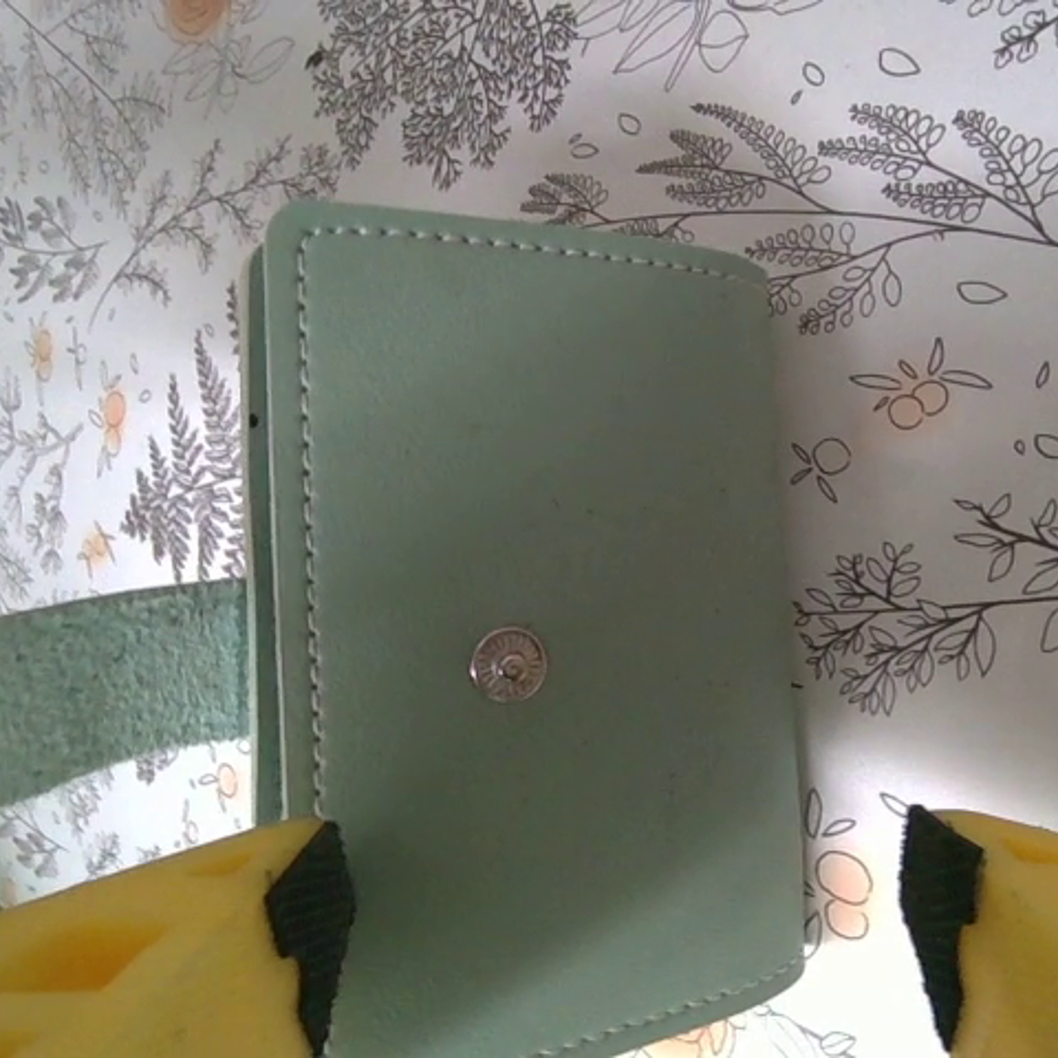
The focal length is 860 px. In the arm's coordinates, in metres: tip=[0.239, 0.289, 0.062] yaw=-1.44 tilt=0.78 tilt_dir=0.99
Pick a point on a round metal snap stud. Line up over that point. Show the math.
Round metal snap stud: at (503, 660)
Going straight down, the gripper lands at: (763, 791)
Offset right in the image: about -0.016 m
Offset up in the image: about 0.021 m
Image right, in the arm's axes = (cos(yaw), sin(yaw)) = (cos(-1.44), sin(-1.44)) = (0.130, -0.991)
Image up, in the arm's axes = (-sin(yaw), cos(yaw)) = (0.991, 0.130)
Move = offset right * image right + offset up * image up = -0.016 * (0.130, -0.991) + 0.021 * (0.991, 0.130) = (0.019, 0.019) m
Target = tip + move = (0.239, 0.289) + (0.019, 0.019) = (0.258, 0.308) m
Distance to move = sqrt(0.019^2 + 0.019^2) = 0.027 m
Already lined up (within 0.02 m)? 0.027 >= 0.02, so no
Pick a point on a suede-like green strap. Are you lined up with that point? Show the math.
Suede-like green strap: at (56, 717)
Going straight down, the gripper lands at: (763, 791)
Offset right in the image: about -0.051 m
Offset up in the image: about 0.016 m
Image right, in the arm's axes = (cos(yaw), sin(yaw)) = (cos(-1.44), sin(-1.44)) = (0.130, -0.991)
Image up, in the arm's axes = (-sin(yaw), cos(yaw)) = (0.991, 0.130)
Move = offset right * image right + offset up * image up = -0.051 * (0.130, -0.991) + 0.016 * (0.991, 0.130) = (0.009, 0.053) m
Target = tip + move = (0.239, 0.289) + (0.009, 0.053) = (0.248, 0.342) m
Distance to move = sqrt(0.009^2 + 0.053^2) = 0.054 m
Lined up (within 0.02 m)? 0.054 >= 0.02, so no
